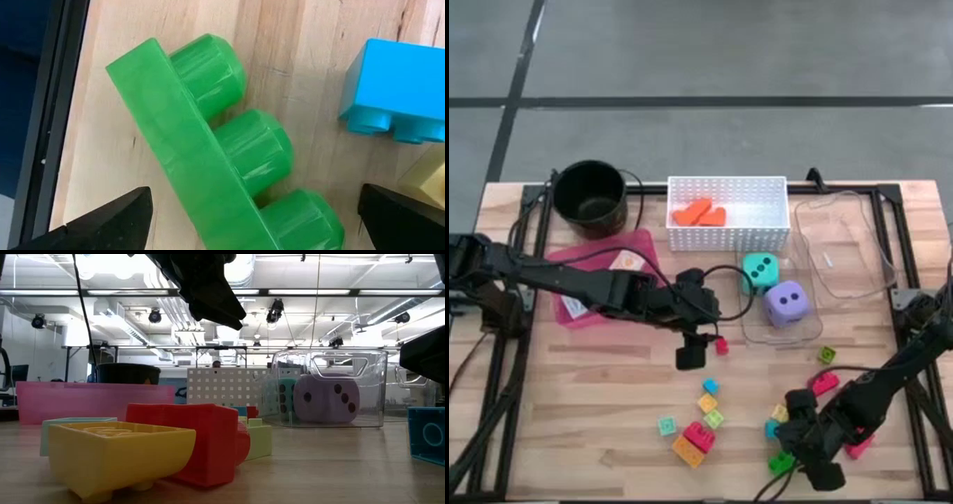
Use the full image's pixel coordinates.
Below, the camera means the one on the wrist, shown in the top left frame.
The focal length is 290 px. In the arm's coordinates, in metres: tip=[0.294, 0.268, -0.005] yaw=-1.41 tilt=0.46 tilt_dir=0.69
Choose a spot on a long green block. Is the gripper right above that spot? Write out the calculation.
Long green block: pixel (238, 199)
Spot straight below the gripper: (265, 202)
Offset right in the image ~ -0.003 m
Offset up in the image ~ 0.005 m
Image right, in the arm's axes = (cos(yaw), sin(yaw)) = (cos(-1.41), sin(-1.41)) = (0.160, -0.987)
Image up, in the arm's axes = (-sin(yaw), cos(yaw)) = (0.987, 0.160)
Move = offset right * image right + offset up * image up = -0.003 * (0.160, -0.987) + 0.005 * (0.987, 0.160) = (0.004, 0.004) m
New position = tip + move = (0.294, 0.268) + (0.004, 0.004) = (0.298, 0.272) m
Length of the move = sqrt(0.004**2 + 0.004**2) = 0.006 m
Lined up (within 0.02 m)? 0.006 < 0.02, so yes
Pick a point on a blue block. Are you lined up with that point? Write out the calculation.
Blue block: pixel (413, 92)
Spot straight below the gripper: (265, 202)
Offset right in the image ~ 0.042 m
Offset up in the image ~ 0.033 m
Image right, in the arm's axes = (cos(yaw), sin(yaw)) = (cos(-1.41), sin(-1.41)) = (0.160, -0.987)
Image up, in the arm's axes = (-sin(yaw), cos(yaw)) = (0.987, 0.160)
Move = offset right * image right + offset up * image up = 0.042 * (0.160, -0.987) + 0.033 * (0.987, 0.160) = (0.039, -0.036) m
New position = tip + move = (0.294, 0.268) + (0.039, -0.036) = (0.333, 0.232) m
Length of the move = sqrt(0.039**2 + (-0.036)**2) = 0.053 m
Lined up (within 0.02 m)? 0.053 >= 0.02, so no
